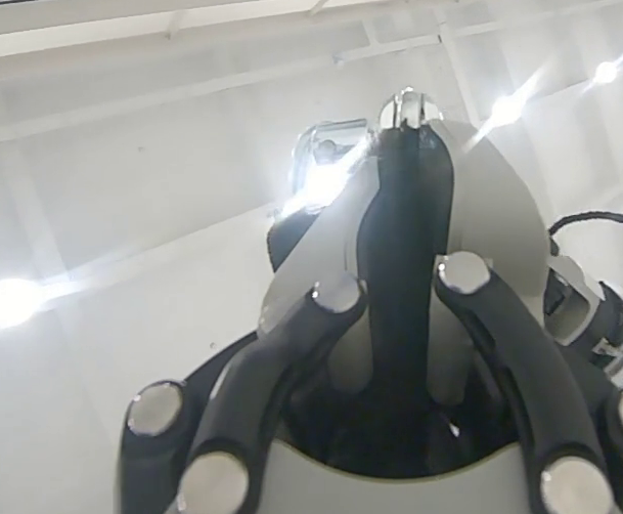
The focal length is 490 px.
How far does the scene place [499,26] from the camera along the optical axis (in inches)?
168.71

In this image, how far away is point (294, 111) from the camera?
3631 millimetres

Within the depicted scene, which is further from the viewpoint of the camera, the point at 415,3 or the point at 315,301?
the point at 415,3

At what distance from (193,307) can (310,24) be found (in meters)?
2.315

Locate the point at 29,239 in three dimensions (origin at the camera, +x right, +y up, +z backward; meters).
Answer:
(-1.667, 0.115, -3.109)

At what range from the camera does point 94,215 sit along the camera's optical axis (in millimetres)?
3214

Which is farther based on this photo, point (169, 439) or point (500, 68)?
point (500, 68)

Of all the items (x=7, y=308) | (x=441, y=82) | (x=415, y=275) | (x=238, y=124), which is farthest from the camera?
(x=441, y=82)

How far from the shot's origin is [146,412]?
82 millimetres

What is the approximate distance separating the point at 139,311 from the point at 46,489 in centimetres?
107.3

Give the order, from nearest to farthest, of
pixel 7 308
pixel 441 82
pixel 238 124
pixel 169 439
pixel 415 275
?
pixel 169 439
pixel 415 275
pixel 7 308
pixel 238 124
pixel 441 82

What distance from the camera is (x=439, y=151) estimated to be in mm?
104

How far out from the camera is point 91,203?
10.532 feet

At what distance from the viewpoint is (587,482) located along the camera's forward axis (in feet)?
0.193

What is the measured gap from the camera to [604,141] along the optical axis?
4.673 meters

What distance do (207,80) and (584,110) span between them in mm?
3841

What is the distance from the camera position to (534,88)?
440.8cm

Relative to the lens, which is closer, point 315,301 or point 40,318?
point 315,301

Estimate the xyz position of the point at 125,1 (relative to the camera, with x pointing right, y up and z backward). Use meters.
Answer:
(-1.161, 1.572, -2.905)

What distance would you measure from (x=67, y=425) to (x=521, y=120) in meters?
4.291

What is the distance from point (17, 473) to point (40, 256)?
120.1 centimetres

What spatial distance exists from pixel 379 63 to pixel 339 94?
1.583 ft

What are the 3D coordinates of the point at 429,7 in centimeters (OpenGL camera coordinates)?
(108.4, 225.8, -400.5)
